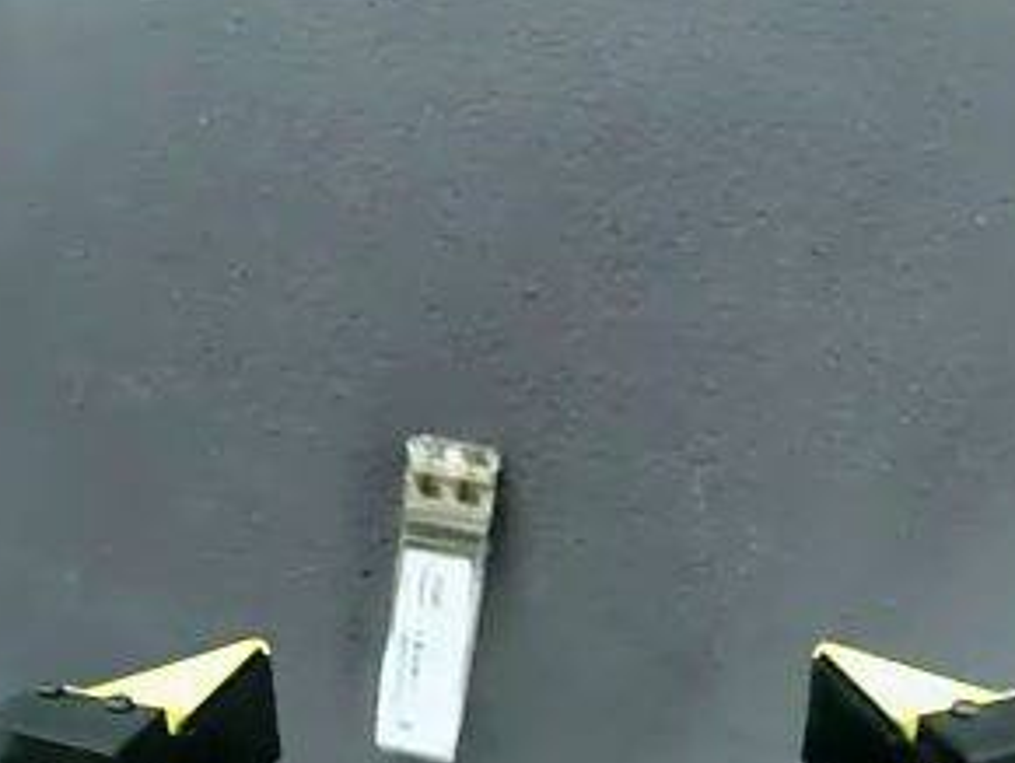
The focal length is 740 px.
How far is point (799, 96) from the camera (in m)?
0.124
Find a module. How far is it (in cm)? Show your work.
Pixel: (428, 600)
Edges: (393, 593), (480, 605)
Size in pixels = sqrt((480 - 393)^2 + (605 - 593)^2) = 88 px
Physical size: about 1.4 cm
Distance = focal length * physical size / size in pixels = 740 * 1.4 / 88 = 11.8 cm
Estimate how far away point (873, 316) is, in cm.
12.3
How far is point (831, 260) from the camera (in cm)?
12.3
